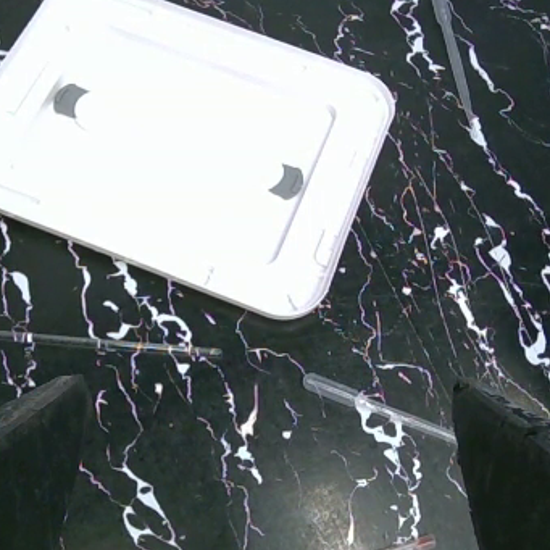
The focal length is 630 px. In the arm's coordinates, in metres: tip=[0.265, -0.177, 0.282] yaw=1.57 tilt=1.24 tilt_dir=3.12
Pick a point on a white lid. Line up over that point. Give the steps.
White lid: at (213, 158)
Going straight down, the gripper lands at: (237, 495)
Offset right in the image ≈ -0.026 m
Offset up in the image ≈ 0.244 m
Image right, in the arm's axes = (cos(yaw), sin(yaw)) = (cos(1.57), sin(1.57)) = (0.001, 1.000)
Image up, in the arm's axes = (-sin(yaw), cos(yaw)) = (-1.000, 0.001)
Move = offset right × image right + offset up × image up = -0.026 × (0.001, 1.000) + 0.244 × (-1.000, 0.001) = (-0.244, -0.026) m
Goal = tip + move = (0.265, -0.177) + (-0.244, -0.026) = (0.021, -0.203) m
Length of the move = √((-0.244)² + (-0.026)²) = 0.245 m
Lined up before the move (within 0.02 m)? 0.245 ≥ 0.02, so no
